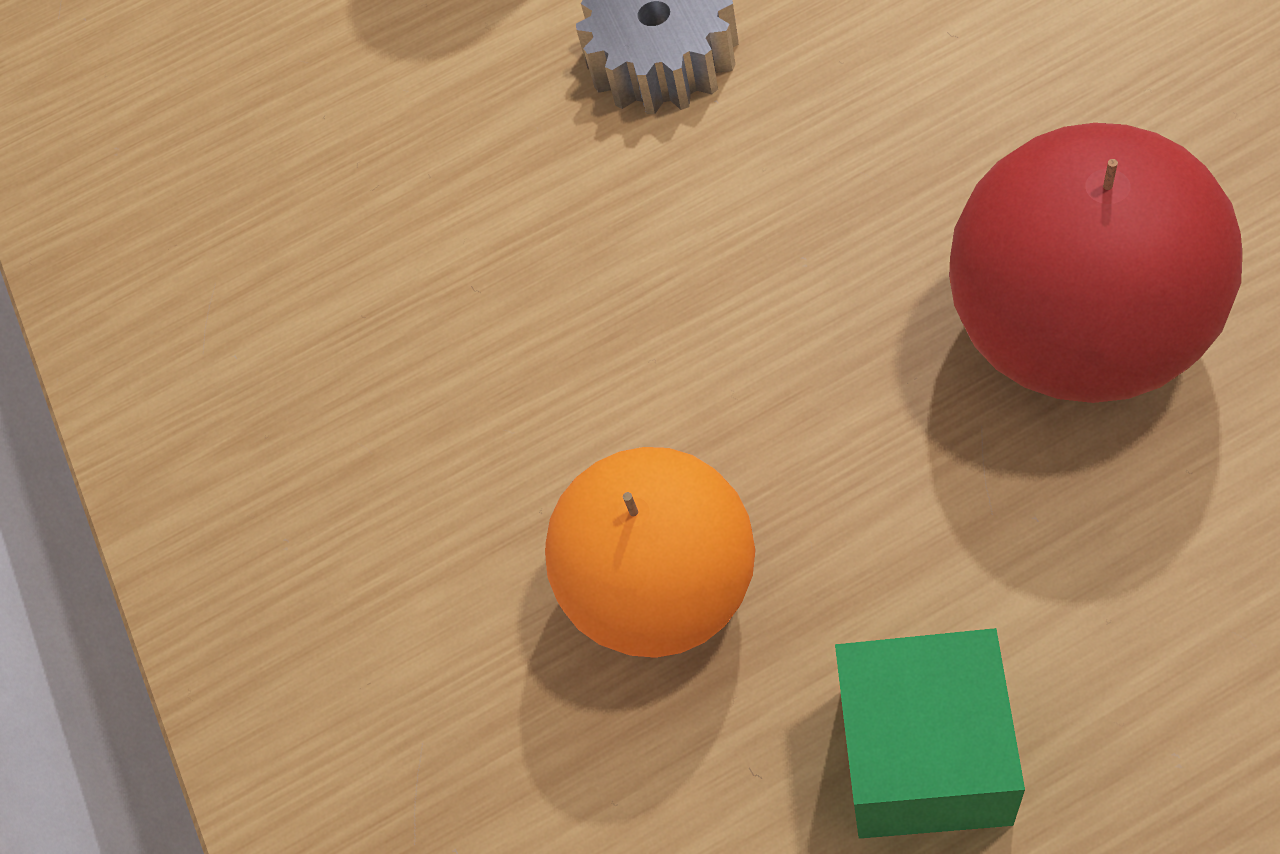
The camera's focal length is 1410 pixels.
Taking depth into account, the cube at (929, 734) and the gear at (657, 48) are 26.6 cm apart.
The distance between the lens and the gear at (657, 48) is 49.9 cm.
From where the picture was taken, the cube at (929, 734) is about 35.2 cm away.
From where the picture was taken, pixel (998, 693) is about 35.4 cm away.
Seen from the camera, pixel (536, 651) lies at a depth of 42.4 cm.
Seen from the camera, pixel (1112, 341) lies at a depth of 37.9 cm.
